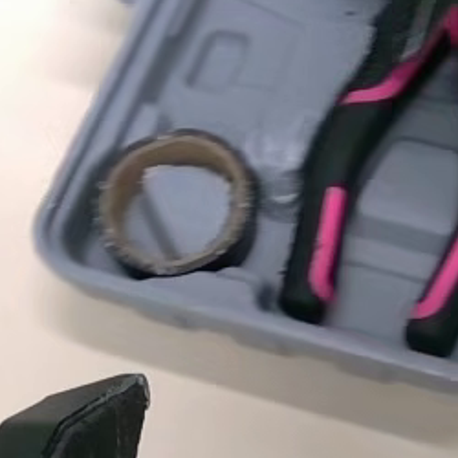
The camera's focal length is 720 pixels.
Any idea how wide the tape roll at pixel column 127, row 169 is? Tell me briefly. Maybe 4.0 centimetres.
